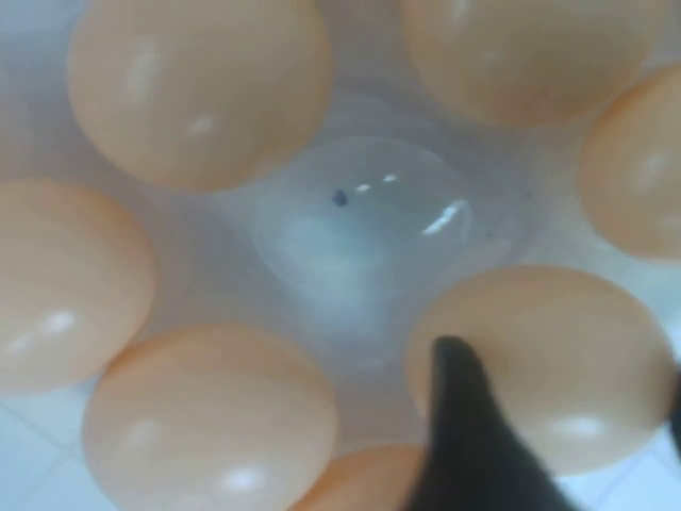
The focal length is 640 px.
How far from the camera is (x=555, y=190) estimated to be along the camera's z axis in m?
0.152

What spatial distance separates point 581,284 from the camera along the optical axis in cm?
12.3

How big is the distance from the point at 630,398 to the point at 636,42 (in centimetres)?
6.2

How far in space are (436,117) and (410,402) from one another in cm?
7.1

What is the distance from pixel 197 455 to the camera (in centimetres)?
12.2

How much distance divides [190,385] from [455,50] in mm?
79

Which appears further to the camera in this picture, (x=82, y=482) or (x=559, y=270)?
(x=82, y=482)

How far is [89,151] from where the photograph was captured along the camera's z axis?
0.488ft

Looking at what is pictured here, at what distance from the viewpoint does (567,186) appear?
15.3 cm

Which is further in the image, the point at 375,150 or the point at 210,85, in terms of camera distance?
the point at 375,150

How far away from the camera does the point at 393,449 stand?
14.6 centimetres

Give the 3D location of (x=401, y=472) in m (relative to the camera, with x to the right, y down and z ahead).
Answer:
(0.015, 0.045, 0.139)

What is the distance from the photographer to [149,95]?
11.1 centimetres

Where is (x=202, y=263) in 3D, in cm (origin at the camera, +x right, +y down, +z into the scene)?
(-3.1, 0.0, 15.6)

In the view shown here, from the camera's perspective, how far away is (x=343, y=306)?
0.519ft

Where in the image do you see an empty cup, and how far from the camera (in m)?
(351, 235), 0.154 m

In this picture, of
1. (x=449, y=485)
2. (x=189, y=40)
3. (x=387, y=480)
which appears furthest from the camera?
(x=387, y=480)

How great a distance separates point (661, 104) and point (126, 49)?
95 millimetres
